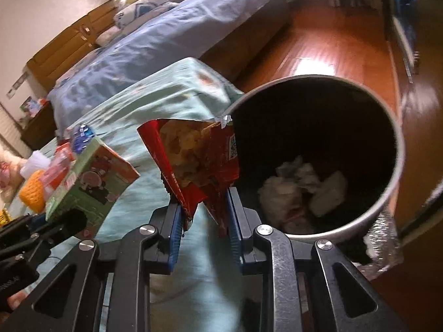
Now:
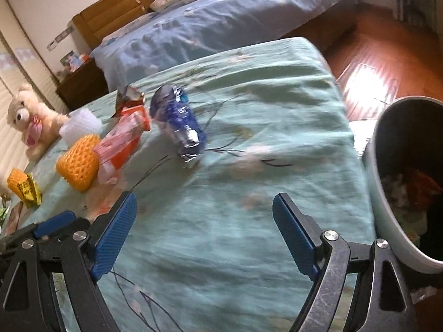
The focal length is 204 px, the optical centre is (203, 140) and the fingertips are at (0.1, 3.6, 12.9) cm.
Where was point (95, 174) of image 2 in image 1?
[45, 198]
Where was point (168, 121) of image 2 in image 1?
[74, 151]
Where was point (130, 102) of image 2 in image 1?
[64, 141]
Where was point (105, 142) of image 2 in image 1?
[45, 172]
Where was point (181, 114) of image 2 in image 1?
[82, 144]
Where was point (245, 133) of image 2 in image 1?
[122, 150]
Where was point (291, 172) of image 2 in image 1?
[140, 170]
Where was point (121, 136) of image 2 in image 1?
[54, 167]
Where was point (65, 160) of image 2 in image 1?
[23, 190]
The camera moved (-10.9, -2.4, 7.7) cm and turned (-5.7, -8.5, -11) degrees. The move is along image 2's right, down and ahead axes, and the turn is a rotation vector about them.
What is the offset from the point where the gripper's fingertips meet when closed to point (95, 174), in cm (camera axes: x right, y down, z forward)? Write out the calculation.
Match in image 1: (45, 198)
Lens distortion: too large to triangulate
Depth ≈ 25.6 cm
Right of the camera ≈ -15.1 cm
Down from the camera ≈ 4.8 cm
From the fingertips = (right, down, depth) - fingertips = (-15.1, 4.8, 25.6) - (0.1, 3.6, 12.9) = (-15.2, 1.2, 12.7) cm
Between the fingers? no
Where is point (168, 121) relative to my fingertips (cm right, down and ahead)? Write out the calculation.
Match in image 1: (74, 151)
Lens distortion: too large to triangulate
Depth ≈ 19.8 cm
Right of the camera = (x - centre x) · depth / focal length = (168 - 203) · 19.8 / 204 = -3.4 cm
Down from the camera = (y - centre y) · depth / focal length = (121 - 140) · 19.8 / 204 = -1.8 cm
From the fingertips = (right, down, depth) - fingertips = (-3.4, -1.8, 19.8) - (0.1, 3.6, 12.9) = (-3.5, -5.4, 6.9) cm
Between the fingers? no
